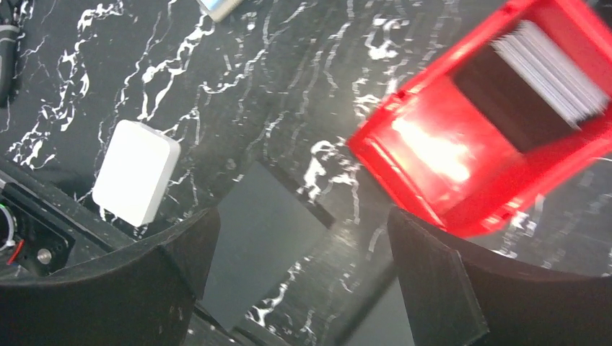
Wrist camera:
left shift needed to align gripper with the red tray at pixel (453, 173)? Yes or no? no
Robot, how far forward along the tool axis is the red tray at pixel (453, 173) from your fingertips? 110 millimeters from the fingertips.
